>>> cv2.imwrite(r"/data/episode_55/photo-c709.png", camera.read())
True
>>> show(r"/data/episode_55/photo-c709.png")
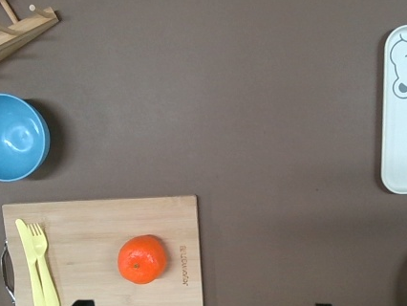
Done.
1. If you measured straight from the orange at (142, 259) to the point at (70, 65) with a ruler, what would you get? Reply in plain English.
Around 33.7 cm, point to point.
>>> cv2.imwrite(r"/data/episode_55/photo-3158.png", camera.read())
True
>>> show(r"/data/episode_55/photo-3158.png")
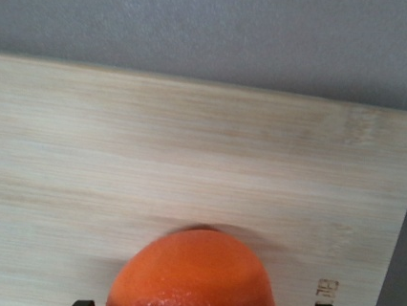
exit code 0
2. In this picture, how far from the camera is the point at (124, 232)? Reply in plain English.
Looks like 18.1 cm.
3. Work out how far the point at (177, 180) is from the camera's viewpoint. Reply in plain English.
Somewhere near 17.2 cm.
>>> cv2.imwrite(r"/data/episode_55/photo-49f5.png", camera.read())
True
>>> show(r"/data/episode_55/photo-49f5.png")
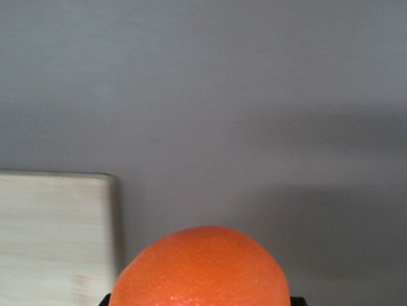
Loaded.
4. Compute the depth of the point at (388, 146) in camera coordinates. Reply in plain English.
27.3 cm.
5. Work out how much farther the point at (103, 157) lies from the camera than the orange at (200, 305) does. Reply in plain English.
18.4 cm.
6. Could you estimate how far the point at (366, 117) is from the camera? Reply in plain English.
27.2 cm or so.
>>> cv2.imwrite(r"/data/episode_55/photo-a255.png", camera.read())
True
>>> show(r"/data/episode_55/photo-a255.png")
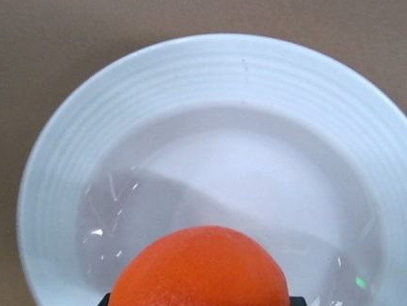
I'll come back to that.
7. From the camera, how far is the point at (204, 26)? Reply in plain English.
It's about 18.7 cm away.
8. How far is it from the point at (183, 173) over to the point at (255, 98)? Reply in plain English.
Around 5.4 cm.
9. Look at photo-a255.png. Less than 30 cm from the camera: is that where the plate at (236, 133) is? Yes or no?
yes
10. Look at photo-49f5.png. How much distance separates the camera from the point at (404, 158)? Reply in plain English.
Somewhere near 27.3 cm.
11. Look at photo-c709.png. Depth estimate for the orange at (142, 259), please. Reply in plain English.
56.5 cm.
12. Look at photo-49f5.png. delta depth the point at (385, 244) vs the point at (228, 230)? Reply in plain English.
It's 13.7 cm deeper.
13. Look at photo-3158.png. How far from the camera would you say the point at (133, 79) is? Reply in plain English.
Around 16.5 cm.
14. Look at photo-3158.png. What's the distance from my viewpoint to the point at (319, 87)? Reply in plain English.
It's 16.7 cm away.
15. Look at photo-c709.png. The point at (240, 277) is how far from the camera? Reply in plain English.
Maybe 61.9 cm.
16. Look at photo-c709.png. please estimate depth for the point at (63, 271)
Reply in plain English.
About 63.8 cm from the camera.
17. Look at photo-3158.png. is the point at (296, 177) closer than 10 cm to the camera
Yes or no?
no
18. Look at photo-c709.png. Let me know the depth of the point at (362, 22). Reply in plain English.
Looks like 58.6 cm.
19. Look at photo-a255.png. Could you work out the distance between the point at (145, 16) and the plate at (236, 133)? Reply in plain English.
I get 7.3 cm.
